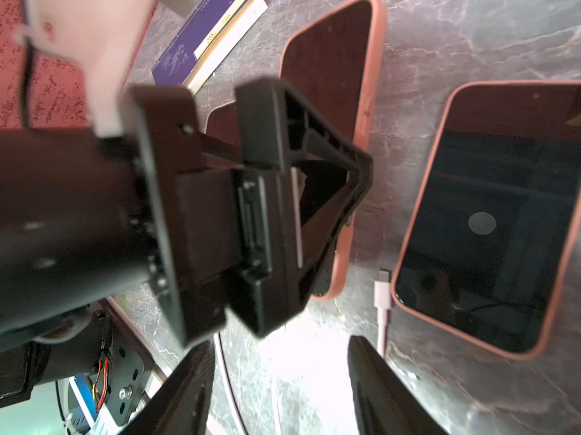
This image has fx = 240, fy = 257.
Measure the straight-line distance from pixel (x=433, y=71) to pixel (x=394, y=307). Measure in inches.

6.8 in

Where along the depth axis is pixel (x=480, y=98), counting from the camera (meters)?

0.170 m

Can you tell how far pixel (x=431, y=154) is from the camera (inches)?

6.8 in

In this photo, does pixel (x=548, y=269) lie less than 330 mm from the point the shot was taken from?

yes

